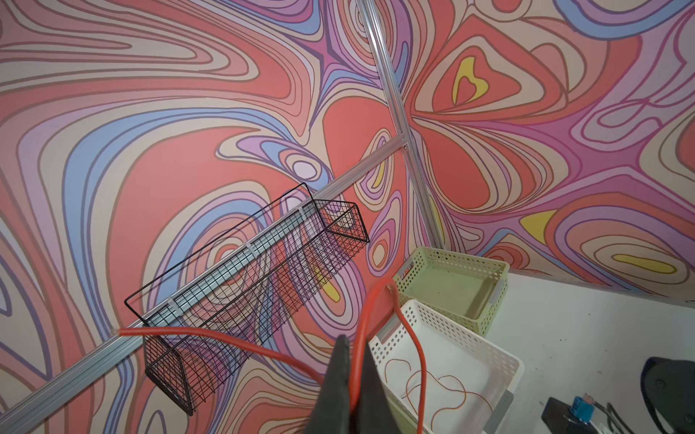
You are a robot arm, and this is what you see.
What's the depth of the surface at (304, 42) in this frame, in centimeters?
Depth: 60 centimeters.

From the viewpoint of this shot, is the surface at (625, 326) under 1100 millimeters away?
yes

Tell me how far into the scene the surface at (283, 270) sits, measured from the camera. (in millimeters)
Its depth is about 588 millimeters.

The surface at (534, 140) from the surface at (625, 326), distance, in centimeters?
42 centimeters

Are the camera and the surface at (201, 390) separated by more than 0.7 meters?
no

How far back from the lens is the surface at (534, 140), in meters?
About 0.58 meters.

